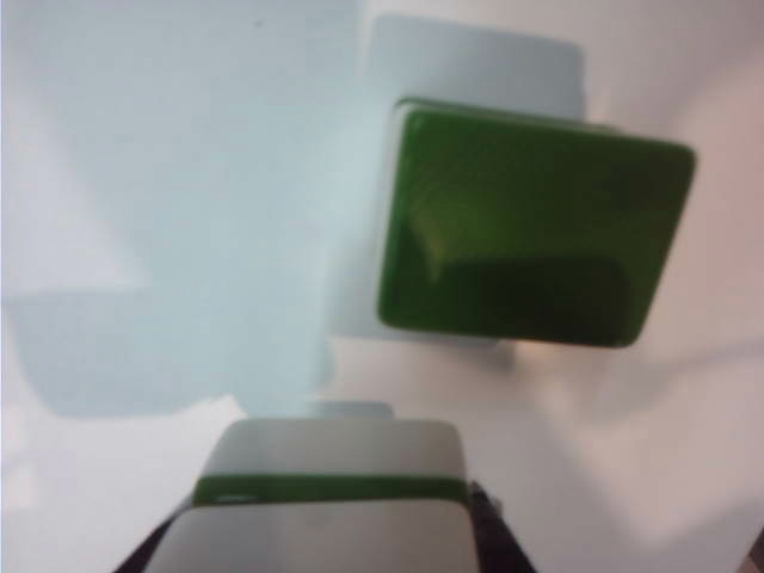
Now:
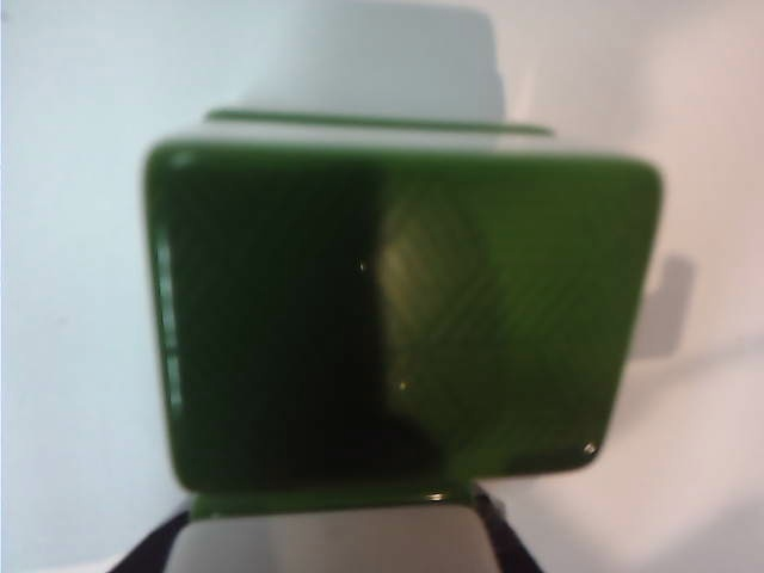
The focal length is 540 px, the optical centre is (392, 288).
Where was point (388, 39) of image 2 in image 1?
[510, 61]
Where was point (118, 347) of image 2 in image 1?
[290, 263]
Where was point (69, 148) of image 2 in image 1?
[287, 118]
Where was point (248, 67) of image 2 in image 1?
[413, 73]
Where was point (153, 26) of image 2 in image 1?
[357, 41]
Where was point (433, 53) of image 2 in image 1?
[540, 73]
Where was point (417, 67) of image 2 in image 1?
[527, 82]
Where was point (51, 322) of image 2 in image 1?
[250, 239]
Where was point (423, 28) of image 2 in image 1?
[535, 55]
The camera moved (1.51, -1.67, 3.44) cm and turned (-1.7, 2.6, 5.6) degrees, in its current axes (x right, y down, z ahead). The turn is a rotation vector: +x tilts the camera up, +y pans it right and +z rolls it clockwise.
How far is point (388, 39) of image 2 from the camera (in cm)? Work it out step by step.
Match in image 1: (510, 61)
Lens distortion: small
Without the rotation = (510, 61) rotated by (1.7, -2.6, -5.6) degrees = (462, 34)
Parallax in x = 462 - 388 = 74 px
Pixels from centre = 462 - 392 = 70 px
Depth = (focal length * move right - pixels from centre * move ahead) / parallax = (540 * 1.51 - 70 * 3.44) / 74 = (815.4 - 240.8) / 74 = 574.6 / 74 = 7.8 cm
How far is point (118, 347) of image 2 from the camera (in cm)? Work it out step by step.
Match in image 1: (290, 263)
Lens distortion: small
Without the rotation = (290, 263) rotated by (1.7, -2.6, -5.6) degrees = (261, 258)
Parallax in x = 261 - 118 = 143 px
Pixels from centre = 261 - 392 = -131 px
Depth = (focal length * move right - pixels from centre * move ahead) / parallax = (540 * 1.51 - (-131) * 3.44) / 143 = (815.4 - (-450.64)) / 143 = 1266.04 / 143 = 8.9 cm
